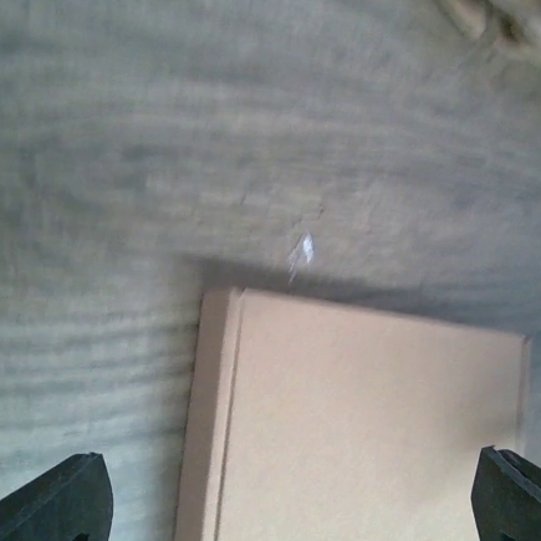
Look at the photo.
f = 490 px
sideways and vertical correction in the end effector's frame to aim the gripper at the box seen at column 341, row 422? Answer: 22 millimetres to the right; 68 millimetres down.
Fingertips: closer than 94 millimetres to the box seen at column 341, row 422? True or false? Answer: False.
